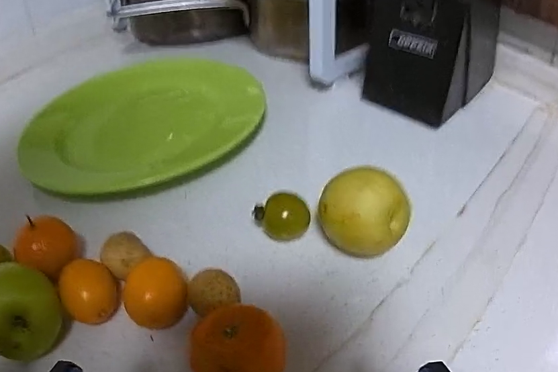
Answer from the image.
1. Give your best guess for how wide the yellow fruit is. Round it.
5 cm
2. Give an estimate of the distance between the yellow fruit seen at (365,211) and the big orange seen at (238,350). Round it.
10 cm
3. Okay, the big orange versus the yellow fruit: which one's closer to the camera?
the big orange
